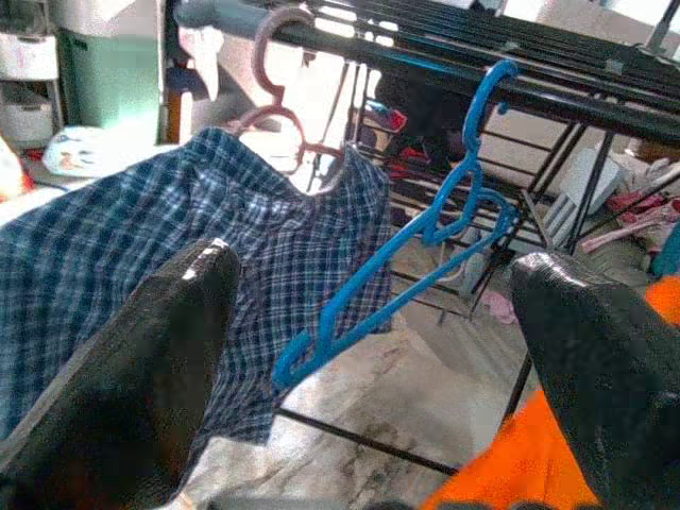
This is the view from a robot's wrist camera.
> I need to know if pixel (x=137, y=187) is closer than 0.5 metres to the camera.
yes
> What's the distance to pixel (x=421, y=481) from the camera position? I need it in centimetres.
About 96.4 centimetres from the camera.
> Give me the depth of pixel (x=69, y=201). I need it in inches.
It's about 12.0 inches away.
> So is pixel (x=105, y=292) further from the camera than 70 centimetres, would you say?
no
